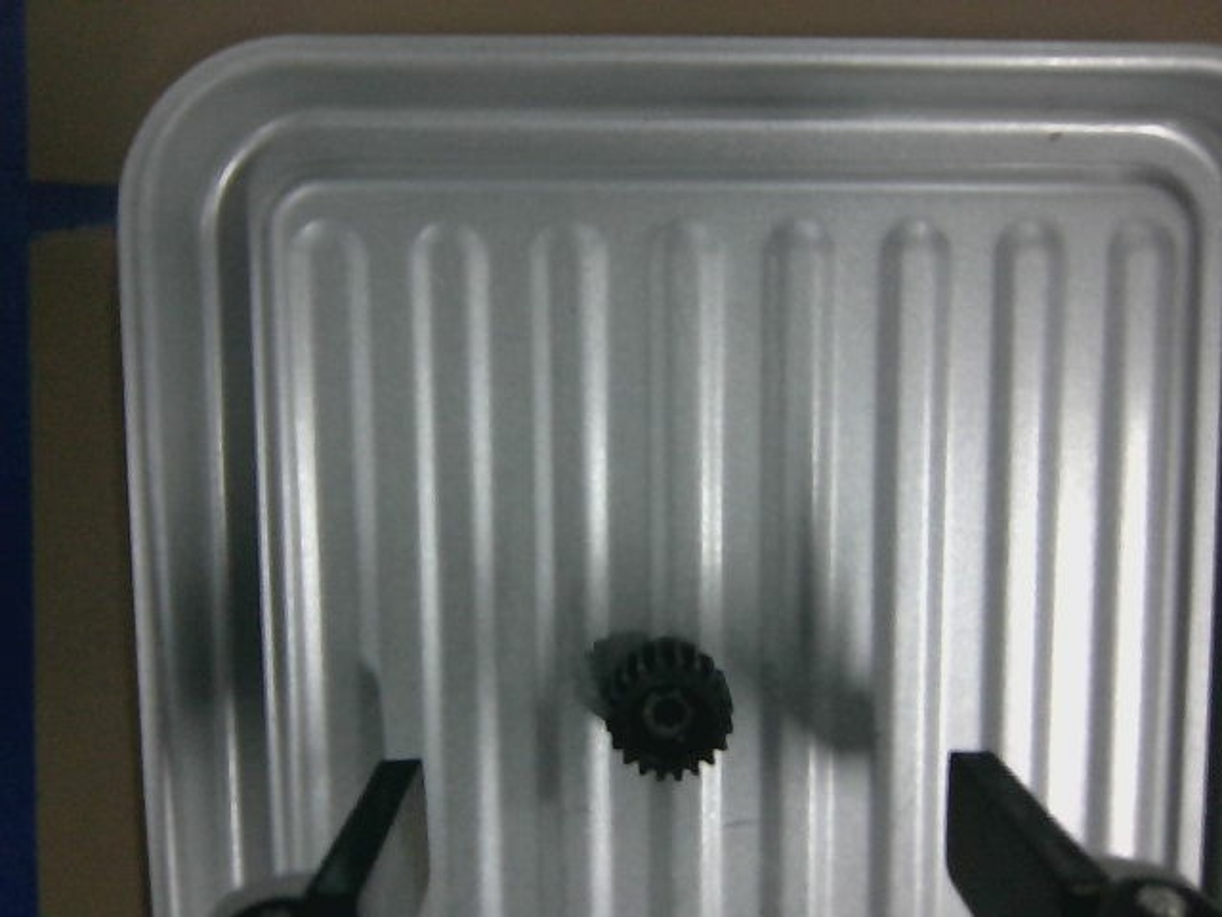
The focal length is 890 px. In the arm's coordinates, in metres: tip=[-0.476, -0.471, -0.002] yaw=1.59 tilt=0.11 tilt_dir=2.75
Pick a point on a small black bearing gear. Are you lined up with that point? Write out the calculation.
Small black bearing gear: pixel (663, 709)
Going straight down, the gripper lands at: (678, 773)
Offset right in the image ≈ -0.004 m
Offset up in the image ≈ 0.015 m
Image right, in the arm's axes = (cos(yaw), sin(yaw)) = (cos(1.59), sin(1.59)) = (-0.019, 1.000)
Image up, in the arm's axes = (-sin(yaw), cos(yaw)) = (-1.000, -0.019)
Move = offset right × image right + offset up × image up = -0.004 × (-0.019, 1.000) + 0.015 × (-1.000, -0.019) = (-0.015, -0.004) m
Target = tip + move = (-0.476, -0.471) + (-0.015, -0.004) = (-0.491, -0.475) m
Distance to move = √((-0.015)² + (-0.004)²) = 0.016 m
Lined up (within 0.02 m)? 0.016 < 0.02, so yes
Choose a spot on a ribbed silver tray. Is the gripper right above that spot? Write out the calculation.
Ribbed silver tray: pixel (182, 383)
Going straight down, the gripper lands at: (678, 773)
Offset right in the image ≈ -0.084 m
Offset up in the image ≈ 0.073 m
Image right, in the arm's axes = (cos(yaw), sin(yaw)) = (cos(1.59), sin(1.59)) = (-0.019, 1.000)
Image up, in the arm's axes = (-sin(yaw), cos(yaw)) = (-1.000, -0.019)
Move = offset right × image right + offset up × image up = -0.084 × (-0.019, 1.000) + 0.073 × (-1.000, -0.019) = (-0.071, -0.085) m
Target = tip + move = (-0.476, -0.471) + (-0.071, -0.085) = (-0.547, -0.556) m
Distance to move = √((-0.071)² + (-0.085)²) = 0.111 m
Lined up (within 0.02 m)? 0.111 ≥ 0.02, so no
